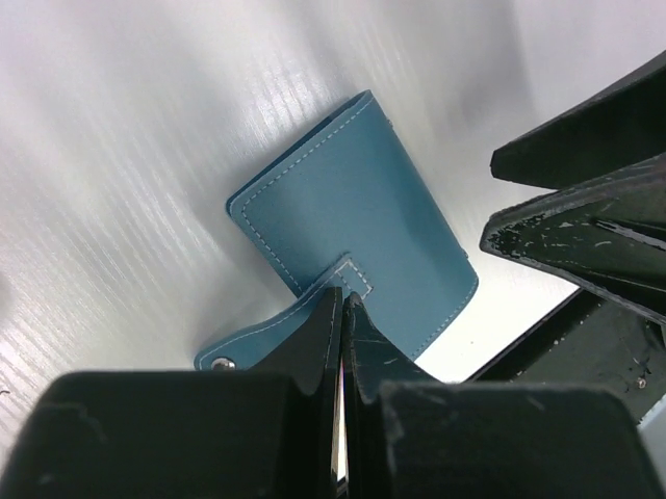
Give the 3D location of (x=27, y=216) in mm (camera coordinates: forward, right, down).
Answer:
(135, -104, -11)

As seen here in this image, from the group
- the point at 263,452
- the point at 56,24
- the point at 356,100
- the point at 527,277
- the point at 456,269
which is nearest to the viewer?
the point at 263,452

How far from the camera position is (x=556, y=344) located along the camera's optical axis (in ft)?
0.837

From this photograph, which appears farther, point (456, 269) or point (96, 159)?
point (456, 269)

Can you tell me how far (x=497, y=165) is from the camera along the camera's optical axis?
0.601 feet

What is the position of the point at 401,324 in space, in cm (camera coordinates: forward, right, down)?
(17.4, 2.7, 3.2)

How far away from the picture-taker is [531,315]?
0.243 meters

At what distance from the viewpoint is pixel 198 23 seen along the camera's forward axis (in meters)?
0.144

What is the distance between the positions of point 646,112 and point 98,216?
0.672 ft

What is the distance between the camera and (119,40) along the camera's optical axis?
0.135 m

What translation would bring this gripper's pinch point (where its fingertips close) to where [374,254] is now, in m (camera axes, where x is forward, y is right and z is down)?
(0.014, 0.013, -0.018)

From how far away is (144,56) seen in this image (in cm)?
13.9

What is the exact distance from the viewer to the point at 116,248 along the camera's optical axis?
14.7 cm

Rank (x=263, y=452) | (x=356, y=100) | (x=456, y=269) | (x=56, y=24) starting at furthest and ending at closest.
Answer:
(x=456, y=269), (x=356, y=100), (x=56, y=24), (x=263, y=452)

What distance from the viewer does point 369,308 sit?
16.7 cm

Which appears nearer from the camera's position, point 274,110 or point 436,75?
point 274,110

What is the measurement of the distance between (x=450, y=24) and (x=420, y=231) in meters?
0.097

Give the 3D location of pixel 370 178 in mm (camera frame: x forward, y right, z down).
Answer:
(159, 13, -28)

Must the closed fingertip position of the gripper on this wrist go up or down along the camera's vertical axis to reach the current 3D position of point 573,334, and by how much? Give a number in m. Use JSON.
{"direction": "down", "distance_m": 0.035}

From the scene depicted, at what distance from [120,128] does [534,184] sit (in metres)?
0.170

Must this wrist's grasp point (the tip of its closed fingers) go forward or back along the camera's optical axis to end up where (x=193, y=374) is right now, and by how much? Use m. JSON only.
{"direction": "back", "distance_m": 0.115}

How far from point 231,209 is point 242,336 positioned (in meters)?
0.051

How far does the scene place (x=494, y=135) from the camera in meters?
0.206

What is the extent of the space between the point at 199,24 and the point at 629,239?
0.160m

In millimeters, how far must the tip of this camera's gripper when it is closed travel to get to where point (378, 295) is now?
23

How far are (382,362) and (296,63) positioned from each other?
0.126 metres

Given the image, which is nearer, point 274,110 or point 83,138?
point 83,138
